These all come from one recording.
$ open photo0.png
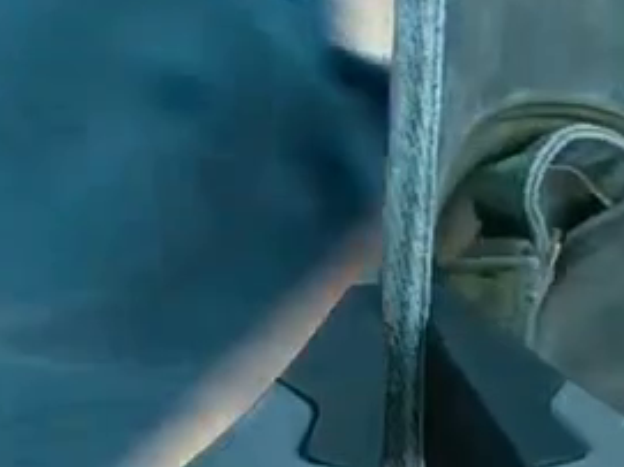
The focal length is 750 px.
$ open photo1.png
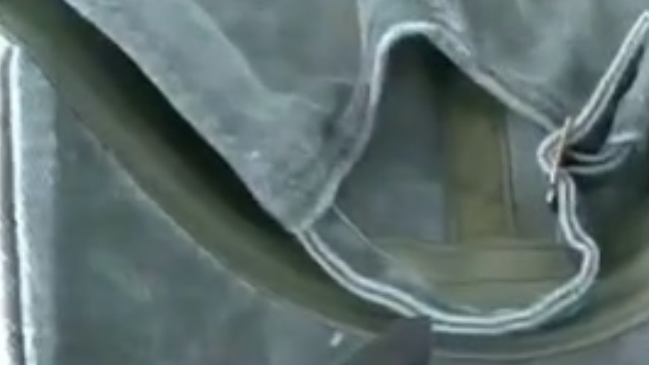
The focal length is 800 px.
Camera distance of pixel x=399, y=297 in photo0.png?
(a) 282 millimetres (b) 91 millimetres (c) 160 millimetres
(b)
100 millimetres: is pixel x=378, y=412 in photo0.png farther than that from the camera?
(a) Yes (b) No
(b)
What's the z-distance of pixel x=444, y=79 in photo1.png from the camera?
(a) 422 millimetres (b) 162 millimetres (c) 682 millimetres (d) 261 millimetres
(b)
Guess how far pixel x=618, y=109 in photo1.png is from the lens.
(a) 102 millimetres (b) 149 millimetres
(b)
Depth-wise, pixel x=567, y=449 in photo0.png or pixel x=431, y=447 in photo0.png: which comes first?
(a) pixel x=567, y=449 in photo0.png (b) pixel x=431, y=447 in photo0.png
(a)
